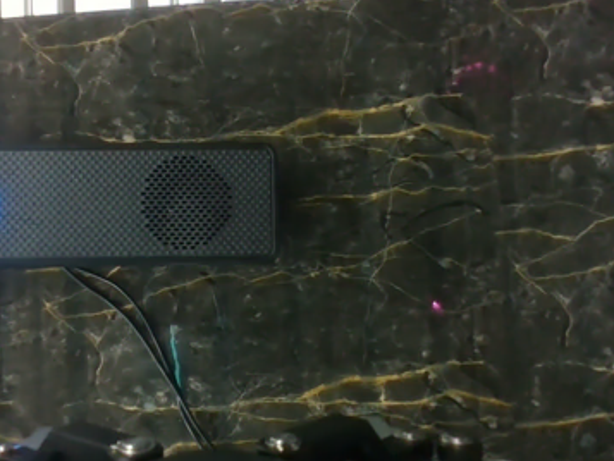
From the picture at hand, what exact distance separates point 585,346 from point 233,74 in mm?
230

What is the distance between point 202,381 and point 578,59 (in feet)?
0.839

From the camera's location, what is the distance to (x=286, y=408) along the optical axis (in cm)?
40.4

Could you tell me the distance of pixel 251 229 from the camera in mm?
344

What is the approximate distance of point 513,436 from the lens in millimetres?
420

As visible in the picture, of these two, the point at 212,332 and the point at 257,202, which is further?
the point at 212,332

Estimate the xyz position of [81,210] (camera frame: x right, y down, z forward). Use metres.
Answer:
(-0.100, -0.009, 0.336)

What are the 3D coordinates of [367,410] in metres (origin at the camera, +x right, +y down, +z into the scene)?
(0.031, 0.093, 0.409)

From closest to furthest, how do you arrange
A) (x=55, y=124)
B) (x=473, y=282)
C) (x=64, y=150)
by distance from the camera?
1. (x=64, y=150)
2. (x=55, y=124)
3. (x=473, y=282)

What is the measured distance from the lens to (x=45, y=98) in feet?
1.260

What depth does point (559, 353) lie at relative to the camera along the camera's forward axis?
0.421 m

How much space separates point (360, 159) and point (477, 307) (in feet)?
0.320

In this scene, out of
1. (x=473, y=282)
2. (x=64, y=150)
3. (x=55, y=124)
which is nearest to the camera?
(x=64, y=150)

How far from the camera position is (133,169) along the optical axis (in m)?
0.338

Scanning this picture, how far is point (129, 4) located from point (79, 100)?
0.056 meters

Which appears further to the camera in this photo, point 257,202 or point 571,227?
point 571,227

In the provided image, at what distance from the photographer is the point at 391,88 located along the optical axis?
1.332 ft

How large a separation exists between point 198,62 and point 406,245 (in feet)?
0.468

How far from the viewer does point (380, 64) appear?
1.328 feet

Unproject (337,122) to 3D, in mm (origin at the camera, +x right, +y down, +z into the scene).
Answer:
(16, -55, 403)

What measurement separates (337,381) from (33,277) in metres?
0.165

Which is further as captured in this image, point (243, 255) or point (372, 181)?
point (372, 181)

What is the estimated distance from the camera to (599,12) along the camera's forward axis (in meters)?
0.419
